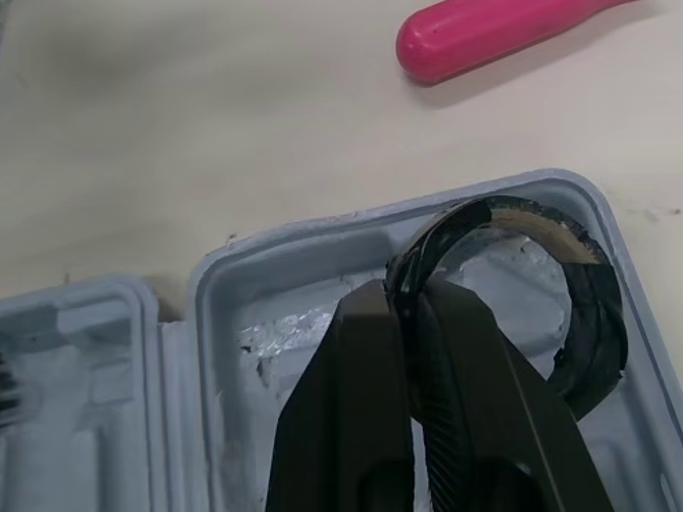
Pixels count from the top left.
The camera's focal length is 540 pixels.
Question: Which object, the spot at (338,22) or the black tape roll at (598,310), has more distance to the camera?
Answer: the spot at (338,22)

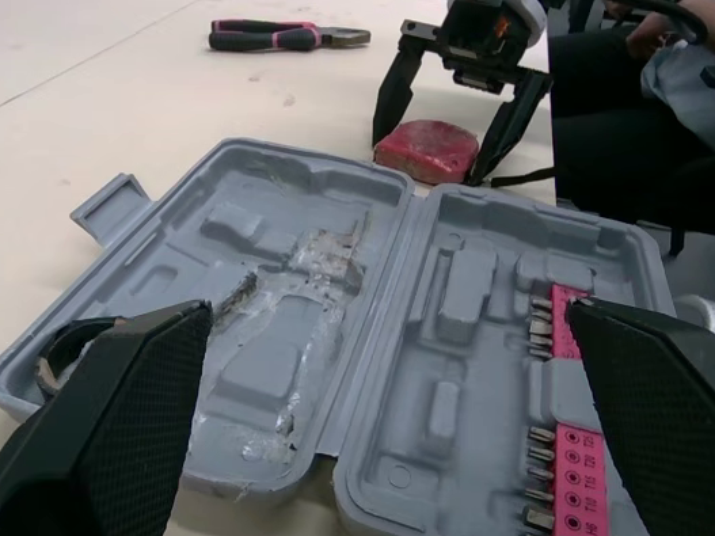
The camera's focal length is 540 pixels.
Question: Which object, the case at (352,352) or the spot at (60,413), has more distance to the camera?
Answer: the case at (352,352)

